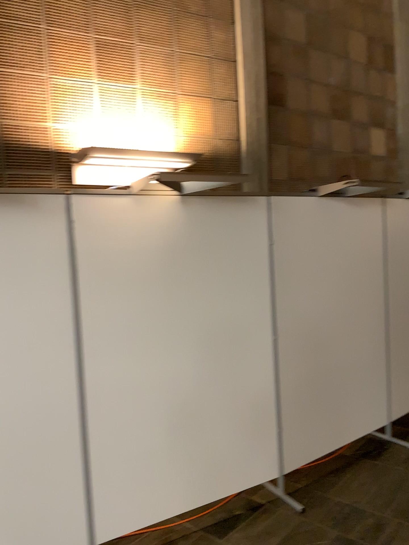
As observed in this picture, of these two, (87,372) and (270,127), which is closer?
(87,372)

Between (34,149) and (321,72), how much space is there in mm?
2337

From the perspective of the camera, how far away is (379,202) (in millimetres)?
3600

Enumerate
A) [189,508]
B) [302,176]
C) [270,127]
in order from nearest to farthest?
[189,508] → [270,127] → [302,176]

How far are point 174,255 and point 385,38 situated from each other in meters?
3.12

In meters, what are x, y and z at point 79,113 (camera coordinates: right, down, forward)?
(-0.69, -0.85, 2.49)

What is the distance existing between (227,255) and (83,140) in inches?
41.2

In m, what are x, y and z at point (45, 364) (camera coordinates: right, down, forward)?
(-0.77, 0.47, 2.19)

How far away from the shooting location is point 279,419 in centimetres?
294

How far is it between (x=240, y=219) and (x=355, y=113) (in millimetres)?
1820

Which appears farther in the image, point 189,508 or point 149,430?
point 189,508

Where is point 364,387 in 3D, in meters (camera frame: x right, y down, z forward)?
(1.25, 0.94, 3.51)

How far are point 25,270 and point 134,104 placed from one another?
1183 mm

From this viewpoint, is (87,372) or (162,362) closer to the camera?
(87,372)

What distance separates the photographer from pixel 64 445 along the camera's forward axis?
7.36ft

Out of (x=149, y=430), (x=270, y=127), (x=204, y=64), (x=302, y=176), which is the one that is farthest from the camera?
(x=302, y=176)

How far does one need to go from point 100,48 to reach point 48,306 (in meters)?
1.47

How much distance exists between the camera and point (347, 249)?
3.34 meters

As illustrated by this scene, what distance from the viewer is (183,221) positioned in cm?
256

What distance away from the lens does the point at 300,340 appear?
3.05 meters

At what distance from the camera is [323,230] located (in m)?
3.18

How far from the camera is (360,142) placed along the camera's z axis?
12.7 feet

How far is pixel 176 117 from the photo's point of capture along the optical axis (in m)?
2.80
